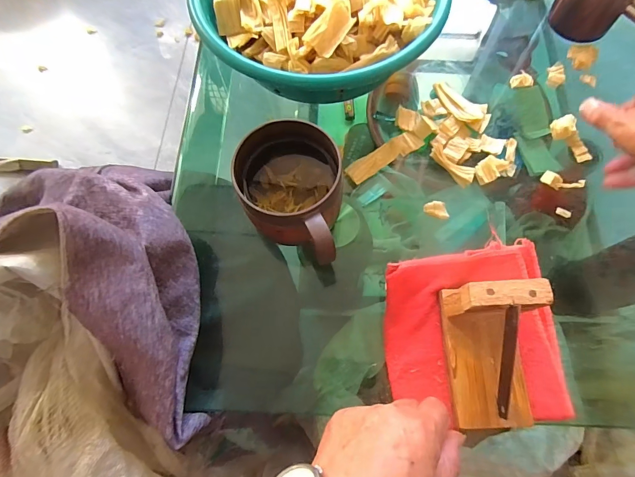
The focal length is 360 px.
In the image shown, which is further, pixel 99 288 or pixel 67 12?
pixel 67 12

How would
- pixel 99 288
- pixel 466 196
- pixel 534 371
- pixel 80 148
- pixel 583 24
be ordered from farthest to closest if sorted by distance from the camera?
pixel 80 148
pixel 466 196
pixel 583 24
pixel 534 371
pixel 99 288

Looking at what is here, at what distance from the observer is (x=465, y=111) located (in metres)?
0.403

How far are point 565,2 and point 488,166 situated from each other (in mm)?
235

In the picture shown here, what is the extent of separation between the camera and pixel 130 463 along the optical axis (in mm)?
280

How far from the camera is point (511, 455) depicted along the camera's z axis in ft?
1.318

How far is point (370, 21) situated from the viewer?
1.147 ft

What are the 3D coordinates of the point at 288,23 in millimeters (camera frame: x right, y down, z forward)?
(-27, -209, 355)

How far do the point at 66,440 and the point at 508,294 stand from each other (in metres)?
0.337

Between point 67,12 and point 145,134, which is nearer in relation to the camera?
point 145,134

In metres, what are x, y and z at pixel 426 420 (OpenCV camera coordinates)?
(0.074, 0.123, 0.244)

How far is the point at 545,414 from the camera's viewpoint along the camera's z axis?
0.982ft

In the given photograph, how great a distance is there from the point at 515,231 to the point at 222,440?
20.44 inches

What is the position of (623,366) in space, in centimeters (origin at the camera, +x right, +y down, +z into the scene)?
(50.3, 21.0, 57.7)

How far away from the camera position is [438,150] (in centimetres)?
38.2

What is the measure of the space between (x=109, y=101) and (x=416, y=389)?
1095 millimetres

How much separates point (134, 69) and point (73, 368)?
1.016m

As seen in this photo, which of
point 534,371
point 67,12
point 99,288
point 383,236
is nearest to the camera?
point 99,288

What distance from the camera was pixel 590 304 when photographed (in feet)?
1.906

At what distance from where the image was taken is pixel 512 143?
388 mm

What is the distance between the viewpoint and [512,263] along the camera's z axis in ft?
1.110

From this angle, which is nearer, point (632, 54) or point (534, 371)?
point (534, 371)

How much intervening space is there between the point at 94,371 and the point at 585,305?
0.684m
